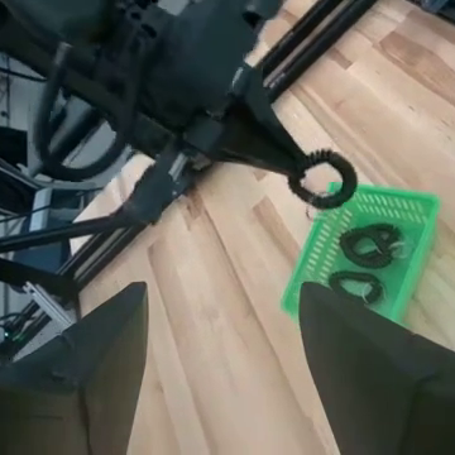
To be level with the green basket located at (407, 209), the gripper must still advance 292 millimetres.
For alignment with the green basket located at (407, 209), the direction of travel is right.
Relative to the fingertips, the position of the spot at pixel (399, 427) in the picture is lower.
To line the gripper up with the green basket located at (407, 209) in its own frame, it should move 207 millimetres right and 68 millimetres down.
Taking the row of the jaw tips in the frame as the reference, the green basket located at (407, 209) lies above it.
